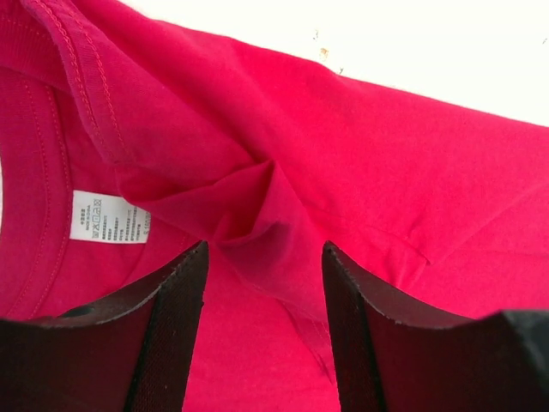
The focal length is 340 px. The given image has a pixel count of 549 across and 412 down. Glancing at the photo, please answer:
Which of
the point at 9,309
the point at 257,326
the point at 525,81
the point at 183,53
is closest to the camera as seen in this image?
the point at 183,53

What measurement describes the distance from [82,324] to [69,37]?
0.101m

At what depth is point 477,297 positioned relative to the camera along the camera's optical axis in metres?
0.286

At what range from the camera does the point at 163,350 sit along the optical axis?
9.3cm

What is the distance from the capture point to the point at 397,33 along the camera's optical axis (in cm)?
19.6

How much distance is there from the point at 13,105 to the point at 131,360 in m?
0.132

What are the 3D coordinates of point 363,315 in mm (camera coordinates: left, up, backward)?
(-21, -27, -85)

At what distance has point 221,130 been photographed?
0.165m

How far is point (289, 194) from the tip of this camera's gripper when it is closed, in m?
0.039

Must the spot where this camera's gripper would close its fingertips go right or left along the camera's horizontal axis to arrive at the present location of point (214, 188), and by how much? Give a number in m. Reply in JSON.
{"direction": "left", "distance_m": 0.023}

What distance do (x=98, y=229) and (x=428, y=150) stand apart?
0.203 meters

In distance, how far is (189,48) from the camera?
0.144 m

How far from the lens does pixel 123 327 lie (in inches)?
2.74

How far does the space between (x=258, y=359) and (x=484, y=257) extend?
198 millimetres

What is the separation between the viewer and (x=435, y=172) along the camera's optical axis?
0.228m

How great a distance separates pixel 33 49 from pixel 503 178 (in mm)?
295

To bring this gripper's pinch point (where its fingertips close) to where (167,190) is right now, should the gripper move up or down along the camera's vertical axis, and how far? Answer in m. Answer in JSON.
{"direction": "up", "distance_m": 0.033}

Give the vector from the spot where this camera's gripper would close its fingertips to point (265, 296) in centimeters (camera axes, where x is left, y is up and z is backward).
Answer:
(0.1, -3.1, -6.3)

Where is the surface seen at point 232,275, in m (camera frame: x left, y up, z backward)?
(0.028, -0.040, -0.200)

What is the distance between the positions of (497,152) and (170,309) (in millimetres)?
251

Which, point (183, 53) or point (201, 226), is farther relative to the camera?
point (201, 226)

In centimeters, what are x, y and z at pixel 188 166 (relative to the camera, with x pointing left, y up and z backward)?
(4.2, 1.9, -15.1)

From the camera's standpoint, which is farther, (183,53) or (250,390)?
(250,390)

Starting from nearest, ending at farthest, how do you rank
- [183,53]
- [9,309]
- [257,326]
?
[183,53]
[9,309]
[257,326]

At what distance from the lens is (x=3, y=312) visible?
162mm

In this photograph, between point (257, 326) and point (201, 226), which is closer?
point (201, 226)

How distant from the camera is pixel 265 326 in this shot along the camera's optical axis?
0.219 m
